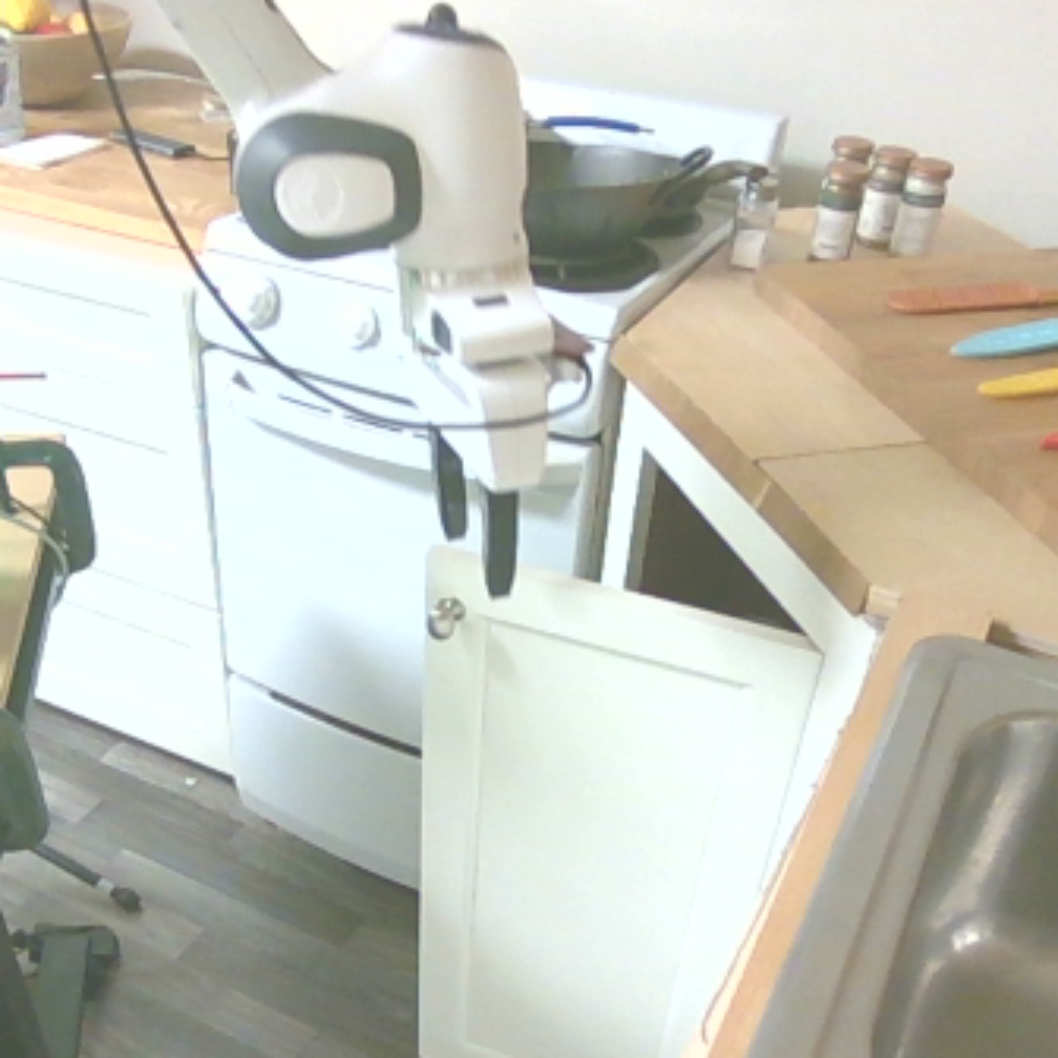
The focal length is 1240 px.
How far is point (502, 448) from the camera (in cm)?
76.1
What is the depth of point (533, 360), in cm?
75.6
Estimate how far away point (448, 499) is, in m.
0.924
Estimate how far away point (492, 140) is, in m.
0.725
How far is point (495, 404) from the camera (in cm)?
75.0
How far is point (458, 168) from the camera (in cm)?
72.7
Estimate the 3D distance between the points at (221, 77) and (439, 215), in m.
0.184
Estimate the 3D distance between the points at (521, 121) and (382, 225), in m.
0.105
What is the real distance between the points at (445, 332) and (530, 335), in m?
0.052
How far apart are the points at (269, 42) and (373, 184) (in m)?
0.155
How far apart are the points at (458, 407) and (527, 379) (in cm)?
7.5
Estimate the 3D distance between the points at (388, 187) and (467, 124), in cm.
5.8
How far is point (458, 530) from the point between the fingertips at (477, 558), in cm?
4.1
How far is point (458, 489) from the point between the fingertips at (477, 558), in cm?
5.6
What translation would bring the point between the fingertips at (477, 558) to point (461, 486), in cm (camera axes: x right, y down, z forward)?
-1.2, -5.5, 1.2
